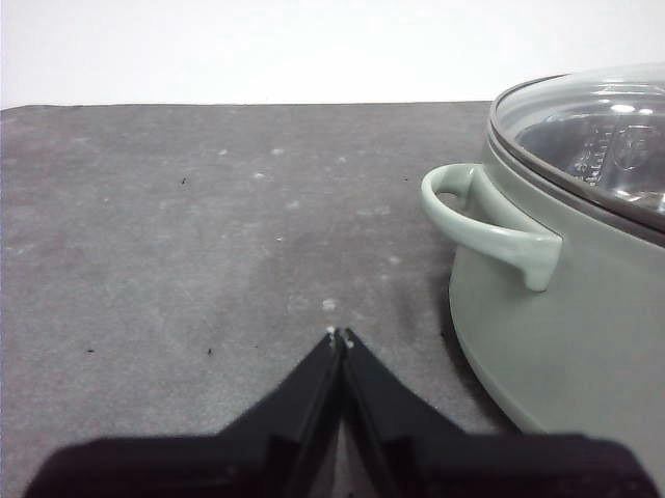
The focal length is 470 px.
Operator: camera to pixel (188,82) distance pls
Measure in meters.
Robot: It's 0.718m away.
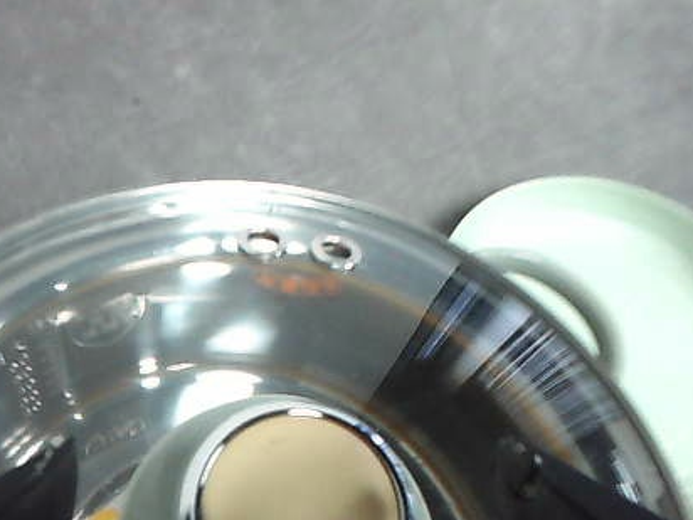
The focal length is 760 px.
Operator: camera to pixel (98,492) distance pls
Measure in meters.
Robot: It's 0.253m away.
